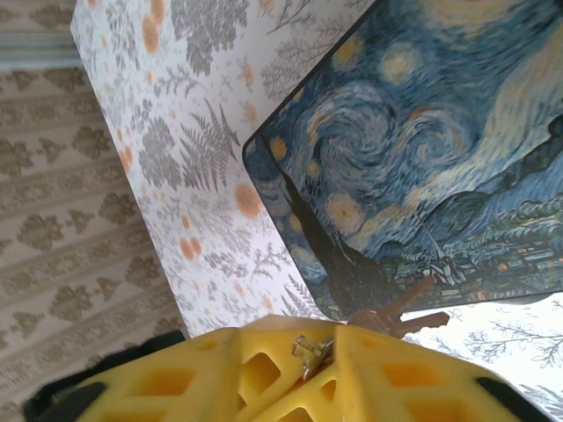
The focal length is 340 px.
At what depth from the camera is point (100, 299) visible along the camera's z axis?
2.164 ft

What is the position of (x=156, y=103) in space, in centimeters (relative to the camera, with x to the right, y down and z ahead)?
(-17.2, -14.5, 46.0)

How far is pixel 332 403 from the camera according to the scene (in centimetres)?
10.3

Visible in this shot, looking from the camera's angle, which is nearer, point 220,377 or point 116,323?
point 220,377

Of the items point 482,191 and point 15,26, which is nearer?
point 482,191

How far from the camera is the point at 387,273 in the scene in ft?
0.57

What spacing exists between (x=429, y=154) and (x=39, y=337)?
2.332ft

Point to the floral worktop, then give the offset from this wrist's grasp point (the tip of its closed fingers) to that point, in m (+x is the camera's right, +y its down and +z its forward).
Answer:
[203,176], offset (-0.102, -0.079, 0.337)

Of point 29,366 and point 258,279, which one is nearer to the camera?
point 258,279

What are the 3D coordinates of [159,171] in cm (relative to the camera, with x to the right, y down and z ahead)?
(-19.1, -6.0, 52.5)

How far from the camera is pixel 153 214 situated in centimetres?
60.4

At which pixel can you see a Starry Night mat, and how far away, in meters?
(422, 132), 0.136 meters

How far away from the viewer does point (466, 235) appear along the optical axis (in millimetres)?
137

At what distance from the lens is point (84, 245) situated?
2.150ft

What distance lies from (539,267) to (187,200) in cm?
43.0

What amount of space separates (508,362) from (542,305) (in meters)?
0.05

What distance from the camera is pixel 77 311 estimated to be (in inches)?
24.95

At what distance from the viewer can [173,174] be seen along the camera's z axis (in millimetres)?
491

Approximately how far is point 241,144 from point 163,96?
162 millimetres
